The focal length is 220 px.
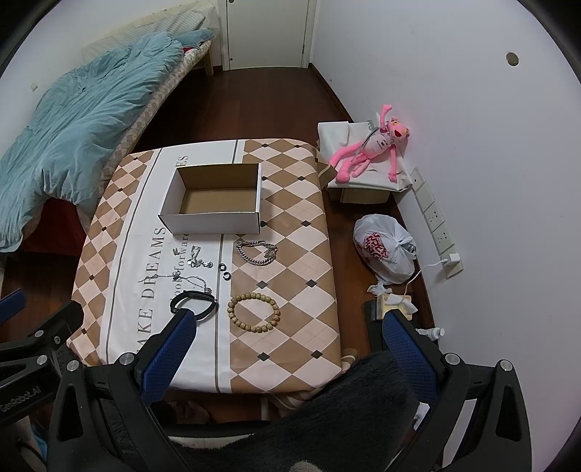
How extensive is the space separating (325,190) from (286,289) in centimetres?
77.8

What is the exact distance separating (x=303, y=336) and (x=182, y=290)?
8.68 inches

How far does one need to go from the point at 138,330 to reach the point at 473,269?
0.87 m

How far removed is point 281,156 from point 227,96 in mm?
1476

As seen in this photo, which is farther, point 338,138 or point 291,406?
point 338,138

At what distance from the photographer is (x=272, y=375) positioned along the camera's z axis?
30.7 cm

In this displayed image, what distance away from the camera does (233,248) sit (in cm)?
40.0

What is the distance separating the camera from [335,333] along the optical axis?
1.129 ft

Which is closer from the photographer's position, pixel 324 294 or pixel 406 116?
pixel 324 294

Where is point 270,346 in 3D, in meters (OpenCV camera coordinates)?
(-0.029, 0.157, 0.328)

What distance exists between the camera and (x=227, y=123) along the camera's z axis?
1281mm

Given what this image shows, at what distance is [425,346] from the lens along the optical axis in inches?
2.81

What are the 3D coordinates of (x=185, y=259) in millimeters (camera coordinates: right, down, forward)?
(-192, 24, 383)

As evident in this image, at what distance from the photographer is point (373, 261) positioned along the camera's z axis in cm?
78.9

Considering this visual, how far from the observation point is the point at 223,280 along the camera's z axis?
0.37m

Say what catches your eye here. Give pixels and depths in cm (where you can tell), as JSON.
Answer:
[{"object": "black smart band", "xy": [194, 303]}, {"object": "pink plush toy", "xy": [374, 149], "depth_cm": 84.6}, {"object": "wall power strip", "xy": [439, 228], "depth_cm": 67.0}, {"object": "white plastic bag", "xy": [384, 250], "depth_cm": 72.1}, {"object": "silver chain bracelet", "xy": [256, 252]}, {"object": "wooden bead bracelet", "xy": [254, 313]}]

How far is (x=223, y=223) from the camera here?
14.99 inches

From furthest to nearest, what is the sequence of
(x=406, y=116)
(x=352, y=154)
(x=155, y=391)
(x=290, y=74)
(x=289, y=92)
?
(x=290, y=74) > (x=289, y=92) > (x=352, y=154) > (x=406, y=116) > (x=155, y=391)
